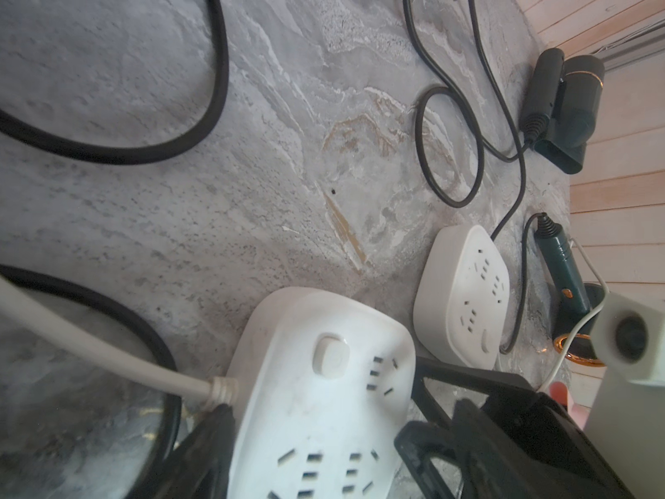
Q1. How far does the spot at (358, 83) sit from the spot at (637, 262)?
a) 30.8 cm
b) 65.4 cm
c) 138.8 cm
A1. b

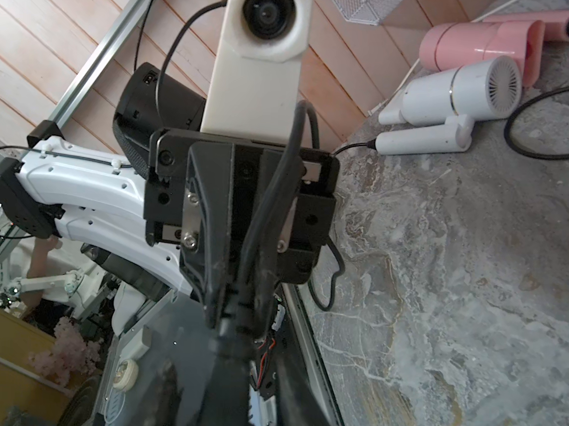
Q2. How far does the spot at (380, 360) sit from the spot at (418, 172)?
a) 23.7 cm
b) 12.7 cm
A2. a

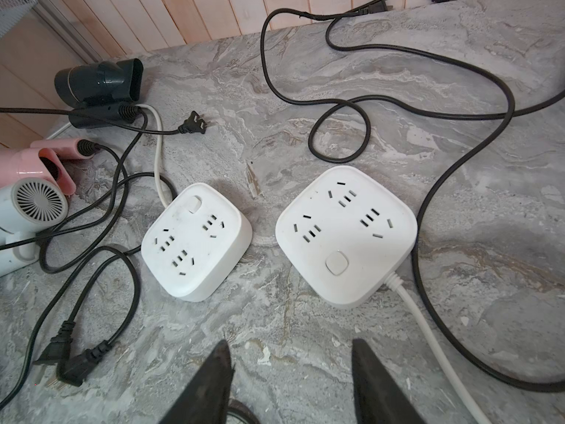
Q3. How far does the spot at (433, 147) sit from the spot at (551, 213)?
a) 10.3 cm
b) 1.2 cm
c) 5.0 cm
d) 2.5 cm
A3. a

